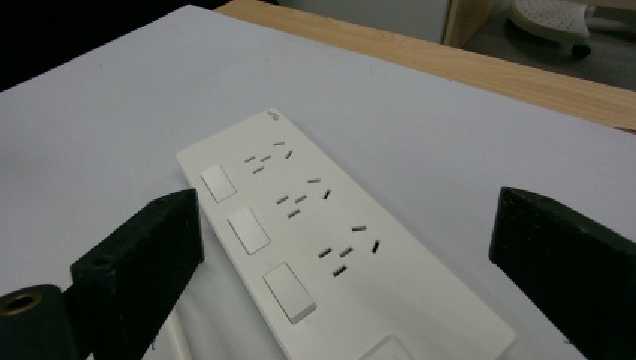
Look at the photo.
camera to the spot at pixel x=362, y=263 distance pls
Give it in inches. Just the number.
6.5

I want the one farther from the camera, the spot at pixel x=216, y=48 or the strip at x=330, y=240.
spot at pixel x=216, y=48

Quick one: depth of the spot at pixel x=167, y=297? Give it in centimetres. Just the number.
7.5

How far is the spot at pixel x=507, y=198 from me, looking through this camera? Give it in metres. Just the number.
0.089

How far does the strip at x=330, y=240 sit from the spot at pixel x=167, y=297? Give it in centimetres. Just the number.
10.8

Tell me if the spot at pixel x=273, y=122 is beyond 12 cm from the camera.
Yes

